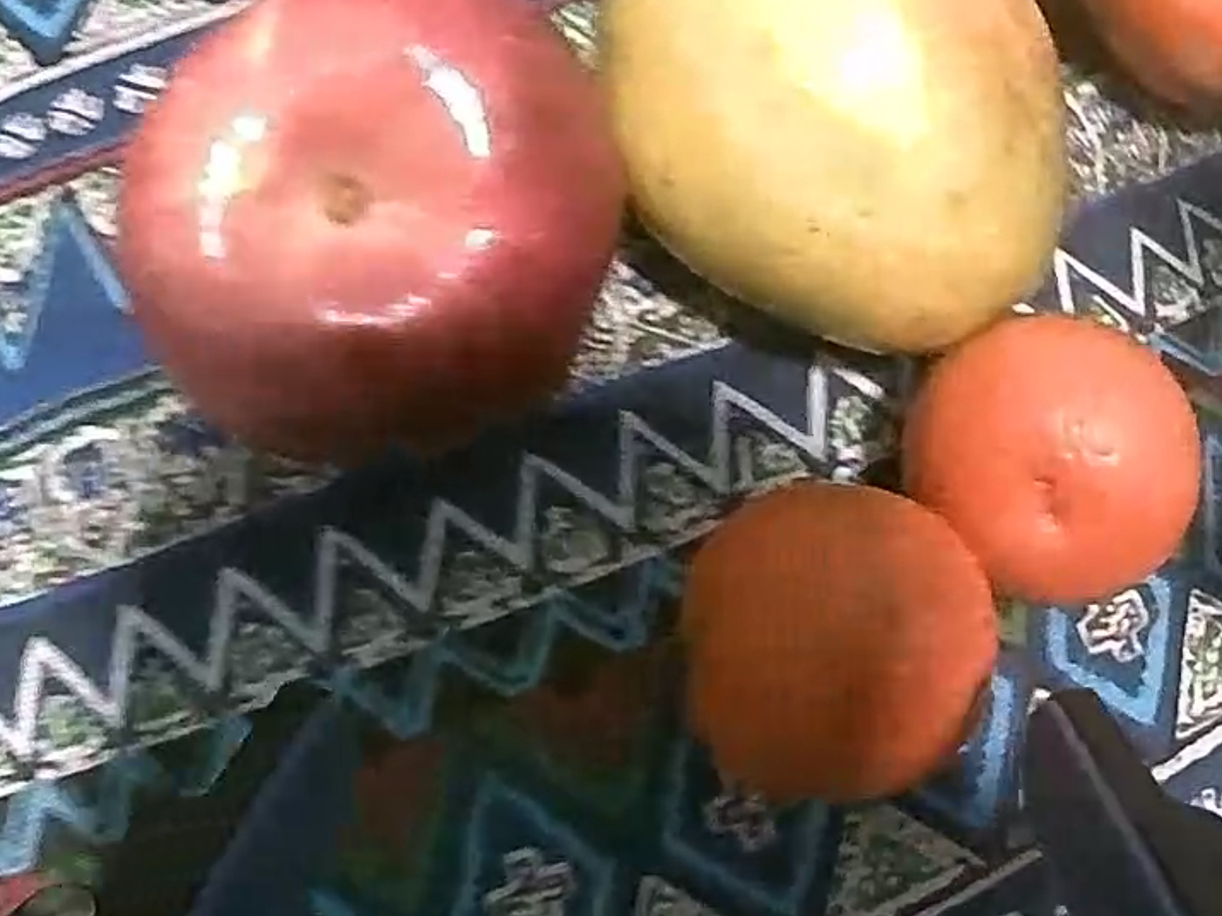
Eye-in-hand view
Real-world size check: the red apple at (371, 193) or the orange fruit at (838, 619), which is smaller? orange fruit
From what you can see on screen, is the orange fruit at (838, 619) up or down from the red apple at (371, 193)? down
Which way across the photo must the orange fruit at (838, 619) be dragged so that it reaches the red apple at (371, 193)? Answer right or left. left
